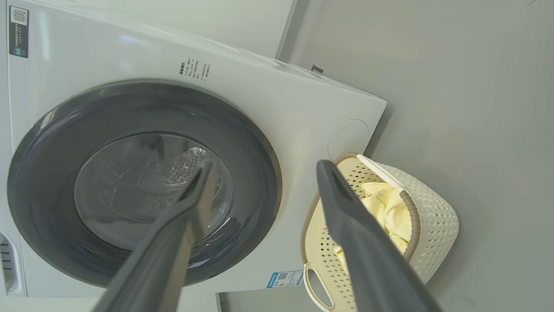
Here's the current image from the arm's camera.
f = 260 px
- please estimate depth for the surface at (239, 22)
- 0.939 meters
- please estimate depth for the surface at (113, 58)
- 0.342 meters
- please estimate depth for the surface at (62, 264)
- 0.439 meters
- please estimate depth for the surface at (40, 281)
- 0.464 meters
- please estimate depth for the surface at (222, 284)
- 0.653 meters
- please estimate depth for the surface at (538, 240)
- 0.353 meters
